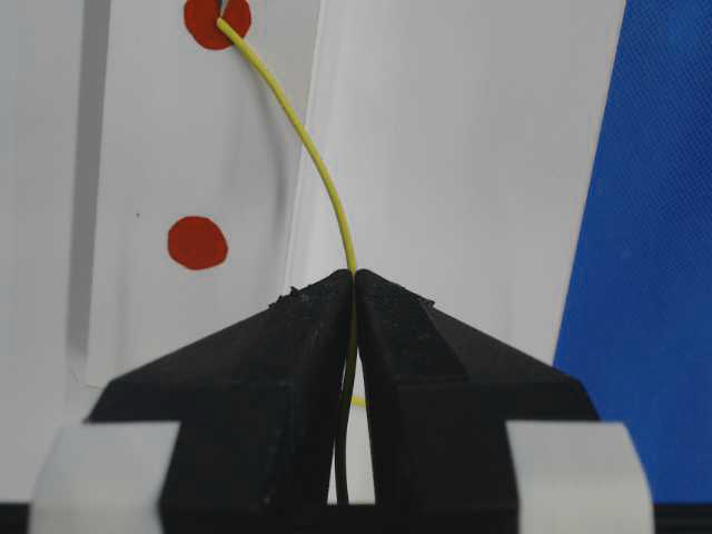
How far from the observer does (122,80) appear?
189 millimetres

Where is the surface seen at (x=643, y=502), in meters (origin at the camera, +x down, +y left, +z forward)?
(0.022, -0.027, 0.064)

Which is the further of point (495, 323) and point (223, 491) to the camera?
point (495, 323)

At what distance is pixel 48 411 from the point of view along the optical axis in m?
0.226

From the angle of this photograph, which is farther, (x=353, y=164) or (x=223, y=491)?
(x=353, y=164)

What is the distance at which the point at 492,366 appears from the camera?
86 millimetres

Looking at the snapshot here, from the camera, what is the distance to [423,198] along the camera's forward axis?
217mm

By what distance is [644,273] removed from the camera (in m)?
0.228

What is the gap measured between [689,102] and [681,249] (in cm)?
4.6

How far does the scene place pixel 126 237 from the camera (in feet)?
0.651

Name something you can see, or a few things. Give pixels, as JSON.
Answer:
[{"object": "thin yellow solder", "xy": [325, 176]}]

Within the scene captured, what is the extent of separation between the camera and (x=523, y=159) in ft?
0.707

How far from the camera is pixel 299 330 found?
104mm

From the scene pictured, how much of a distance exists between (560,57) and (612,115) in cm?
2.6

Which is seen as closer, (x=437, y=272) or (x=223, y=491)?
(x=223, y=491)

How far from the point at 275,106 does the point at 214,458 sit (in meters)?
0.138

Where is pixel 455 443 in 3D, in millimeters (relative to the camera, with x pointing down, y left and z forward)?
(18, -11, 69)

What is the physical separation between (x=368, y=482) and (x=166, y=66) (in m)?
0.144
